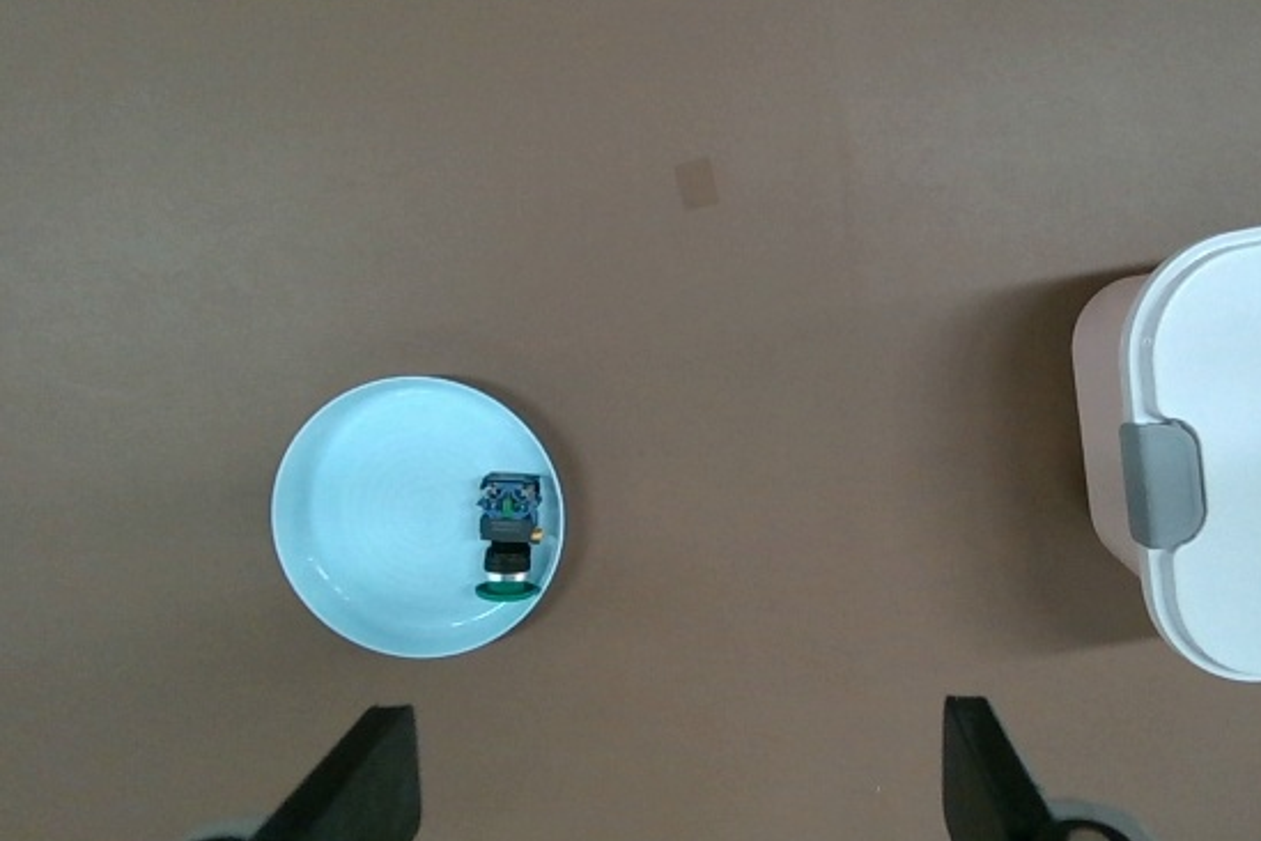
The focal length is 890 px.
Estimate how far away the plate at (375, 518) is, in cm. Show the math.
Actual size: about 18.5 cm
Opposite edges: (272, 517), (563, 517)
Apparent size = 563 - 272 = 291 px
Depth = focal length * actual size / apparent size = 890 * 18.5 / 291 = 56.6 cm
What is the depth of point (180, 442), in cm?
57.7
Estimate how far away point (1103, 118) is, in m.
0.582
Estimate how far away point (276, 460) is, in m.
0.581
